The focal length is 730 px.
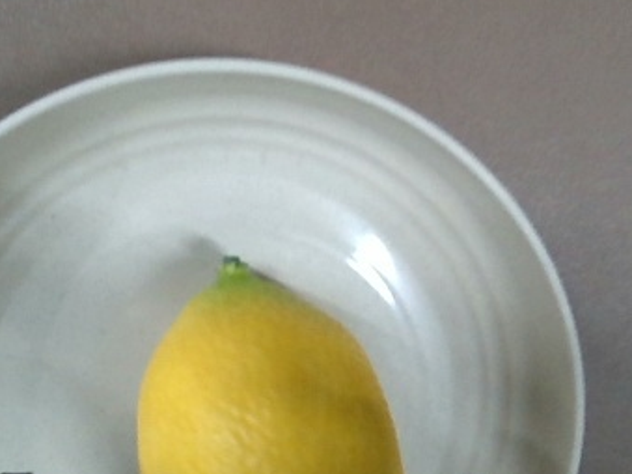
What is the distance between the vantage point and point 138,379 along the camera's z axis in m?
0.203

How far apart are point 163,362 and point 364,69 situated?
0.315ft

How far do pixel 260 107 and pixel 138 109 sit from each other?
3.1cm

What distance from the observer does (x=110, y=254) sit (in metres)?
0.196

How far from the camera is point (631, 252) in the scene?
220 millimetres

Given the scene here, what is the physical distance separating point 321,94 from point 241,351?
0.223 ft

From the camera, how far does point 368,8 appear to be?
0.199 meters

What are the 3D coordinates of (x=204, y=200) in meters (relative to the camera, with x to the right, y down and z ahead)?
(-0.030, -0.010, 0.196)

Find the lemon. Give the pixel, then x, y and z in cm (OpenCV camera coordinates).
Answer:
(269, 467), at (-1.0, 4.9, 15.4)

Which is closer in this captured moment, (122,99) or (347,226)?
(122,99)

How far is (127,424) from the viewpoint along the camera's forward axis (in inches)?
8.05

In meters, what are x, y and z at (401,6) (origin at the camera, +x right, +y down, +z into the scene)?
(0.023, -0.063, 0.200)

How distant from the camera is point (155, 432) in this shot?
0.165 m

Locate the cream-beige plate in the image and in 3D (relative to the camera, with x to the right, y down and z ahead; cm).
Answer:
(30,290), at (-7.7, 1.4, 19.4)

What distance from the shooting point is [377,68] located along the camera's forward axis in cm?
20.2

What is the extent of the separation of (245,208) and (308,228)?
0.018 meters

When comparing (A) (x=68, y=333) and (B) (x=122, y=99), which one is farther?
(A) (x=68, y=333)

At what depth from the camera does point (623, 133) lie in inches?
8.39

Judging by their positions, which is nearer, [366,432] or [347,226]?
[366,432]
